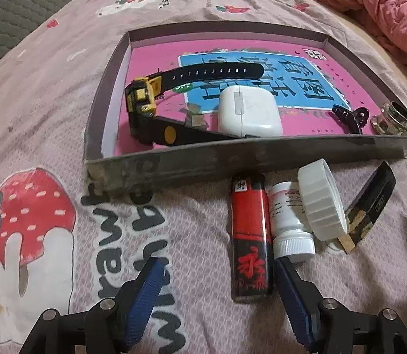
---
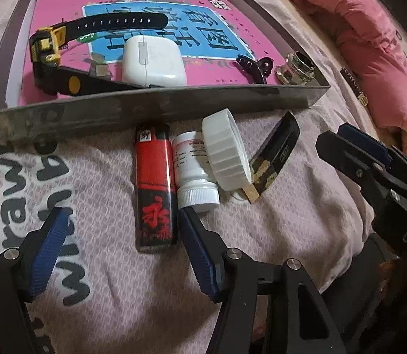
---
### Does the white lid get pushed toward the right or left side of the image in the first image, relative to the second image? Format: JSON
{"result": "right"}

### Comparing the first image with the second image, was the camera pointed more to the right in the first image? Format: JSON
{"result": "no"}

